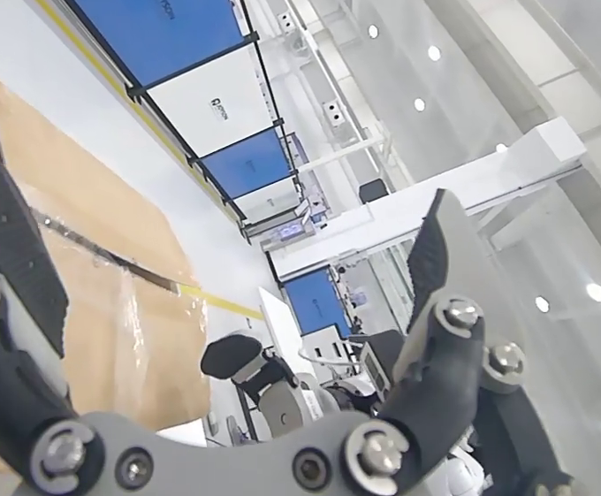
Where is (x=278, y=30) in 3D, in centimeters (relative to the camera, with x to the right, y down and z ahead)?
(-30.4, -365.6, 670.4)

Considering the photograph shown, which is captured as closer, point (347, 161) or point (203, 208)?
point (203, 208)

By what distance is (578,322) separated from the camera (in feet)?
20.944

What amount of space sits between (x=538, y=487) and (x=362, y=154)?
7.410m

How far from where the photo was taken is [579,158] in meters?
5.137

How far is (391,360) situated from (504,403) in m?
0.273

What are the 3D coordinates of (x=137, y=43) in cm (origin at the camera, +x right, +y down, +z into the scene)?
(-114.7, -145.5, 270.3)

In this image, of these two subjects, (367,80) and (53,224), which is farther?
(367,80)

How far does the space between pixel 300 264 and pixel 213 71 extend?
383.0 cm

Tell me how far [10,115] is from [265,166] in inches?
190.37

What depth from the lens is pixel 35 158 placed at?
264 mm

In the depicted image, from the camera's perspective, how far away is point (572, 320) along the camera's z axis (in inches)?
255.19

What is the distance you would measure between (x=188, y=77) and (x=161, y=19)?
0.654m

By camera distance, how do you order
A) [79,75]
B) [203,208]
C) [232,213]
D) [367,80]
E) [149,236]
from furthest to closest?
[367,80] > [232,213] > [203,208] > [79,75] > [149,236]

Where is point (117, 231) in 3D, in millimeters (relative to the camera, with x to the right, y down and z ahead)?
(-162, -13, 363)

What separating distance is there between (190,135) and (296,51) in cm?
379.4

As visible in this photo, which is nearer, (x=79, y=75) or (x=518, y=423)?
(x=518, y=423)

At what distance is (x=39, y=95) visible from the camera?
1.750m

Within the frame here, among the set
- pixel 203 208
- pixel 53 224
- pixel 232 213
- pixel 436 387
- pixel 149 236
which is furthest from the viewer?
pixel 232 213

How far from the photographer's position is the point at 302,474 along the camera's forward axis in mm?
66

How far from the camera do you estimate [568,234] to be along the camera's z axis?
6.083 m

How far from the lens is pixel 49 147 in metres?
0.287

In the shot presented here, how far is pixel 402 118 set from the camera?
279.30 inches
